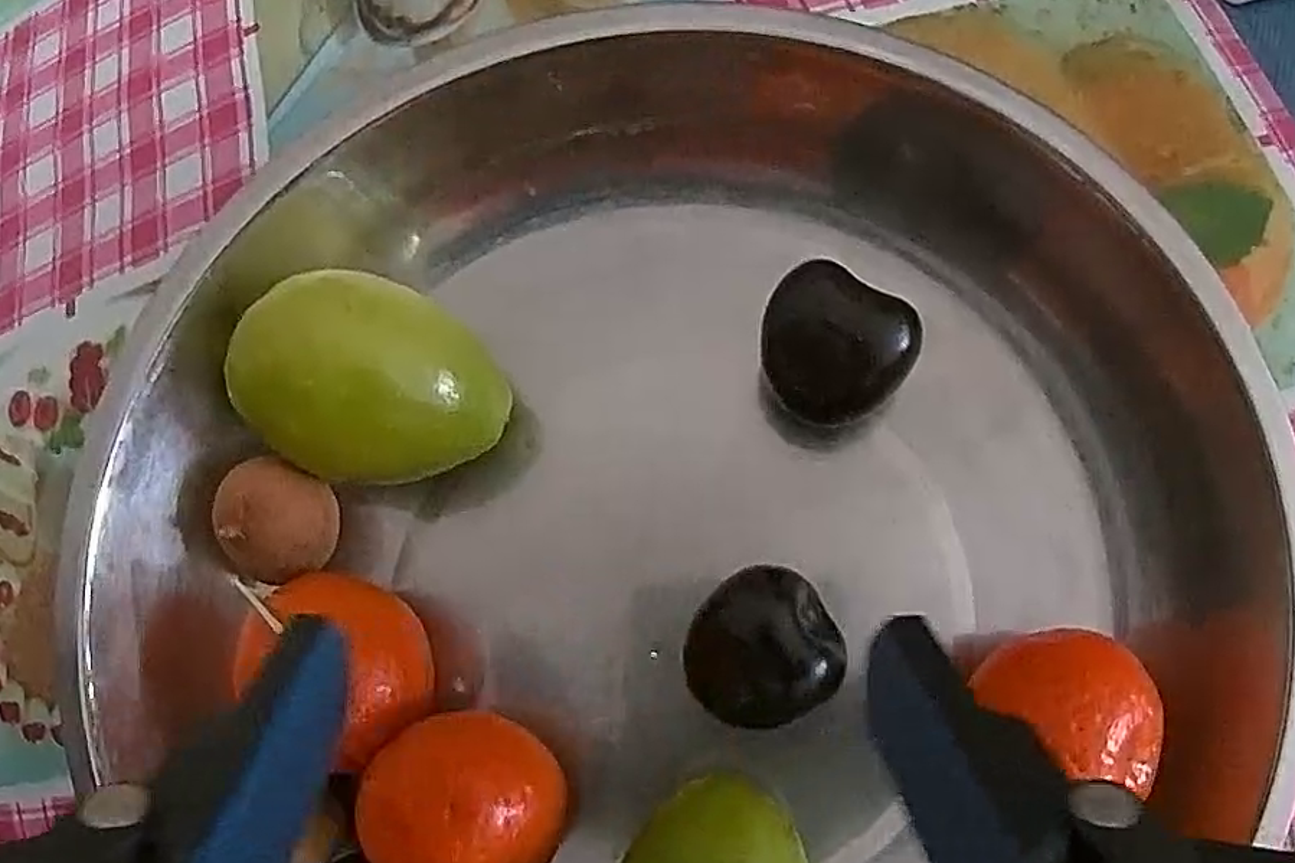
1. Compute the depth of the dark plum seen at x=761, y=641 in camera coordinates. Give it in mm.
142
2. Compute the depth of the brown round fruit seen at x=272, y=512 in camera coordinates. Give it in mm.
160
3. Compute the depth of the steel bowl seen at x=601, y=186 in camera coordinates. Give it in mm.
186
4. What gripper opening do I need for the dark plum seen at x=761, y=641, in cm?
2.7
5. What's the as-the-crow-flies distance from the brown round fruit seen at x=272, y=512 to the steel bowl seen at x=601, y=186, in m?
0.095
